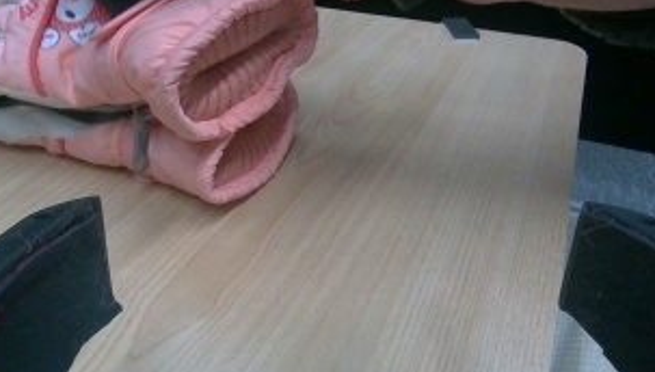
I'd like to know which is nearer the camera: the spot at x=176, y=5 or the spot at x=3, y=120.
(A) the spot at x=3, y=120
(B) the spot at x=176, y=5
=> B
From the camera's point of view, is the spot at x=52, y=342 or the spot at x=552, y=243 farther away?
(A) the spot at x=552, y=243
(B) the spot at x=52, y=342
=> A
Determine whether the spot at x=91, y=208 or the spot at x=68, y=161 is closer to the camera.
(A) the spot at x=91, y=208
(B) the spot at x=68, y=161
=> A
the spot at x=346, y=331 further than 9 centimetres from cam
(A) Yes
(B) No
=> A
